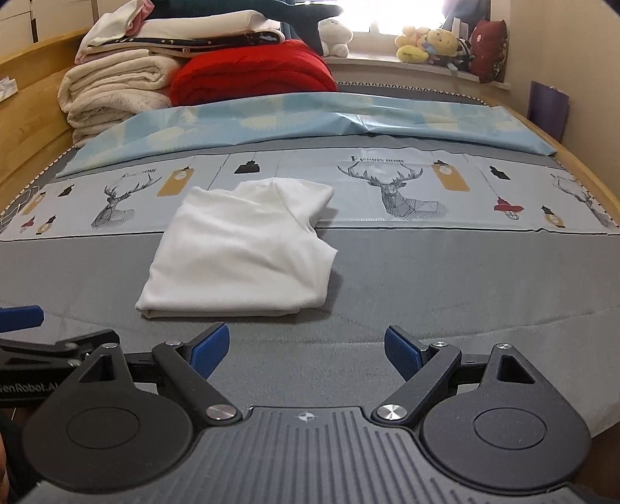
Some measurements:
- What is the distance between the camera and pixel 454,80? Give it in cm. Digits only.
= 110.9
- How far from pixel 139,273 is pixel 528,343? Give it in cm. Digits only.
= 54.6
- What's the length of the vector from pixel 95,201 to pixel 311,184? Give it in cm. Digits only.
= 54.8
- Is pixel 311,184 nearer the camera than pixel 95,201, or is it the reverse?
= pixel 311,184
